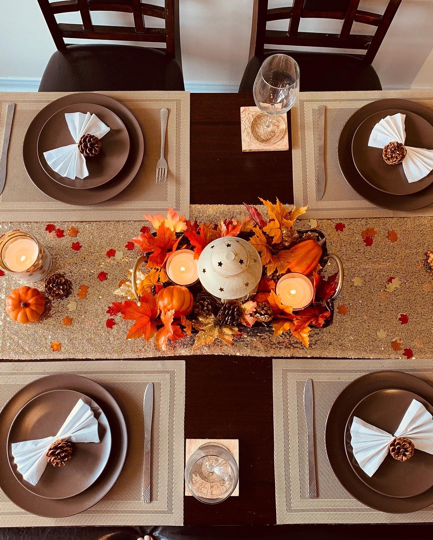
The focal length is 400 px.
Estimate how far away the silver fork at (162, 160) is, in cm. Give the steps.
Edge pixels: (162, 108), (161, 182)
Actual size parallel to the image plane: about 17.8 cm
Size in the image = sqrt((162 - 161)^2 + (182 - 108)^2) = 74 px
Distance from the camera = focal length * actual size / size in the image = 400 * 17.8 / 74 = 96.2 cm
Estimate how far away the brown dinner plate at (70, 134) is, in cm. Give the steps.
Edge pixels: (37, 145), (129, 145)
Actual size parallel to the image plane: about 22.1 cm
Size in the image = 129 - 37 = 92 px
Distance from the camera = focal length * actual size / size in the image = 400 * 22.1 / 92 = 96.1 cm
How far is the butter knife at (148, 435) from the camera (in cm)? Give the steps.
Edge pixels: (148, 382), (146, 502)
Actual size parallel to the image plane: about 24.2 cm
Size in the image = sqrt((148 - 146)^2 + (502 - 382)^2) = 120 px
Distance from the camera = focal length * actual size / size in the image = 400 * 24.2 / 120 = 80.7 cm
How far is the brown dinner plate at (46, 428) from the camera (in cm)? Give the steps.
Edge pixels: (58, 389), (58, 498)
Actual size parallel to the image plane: about 21.4 cm
Size in the image = 498 - 389 = 109 px
Distance from the camera = focal length * actual size / size in the image = 400 * 21.4 / 109 = 78.5 cm
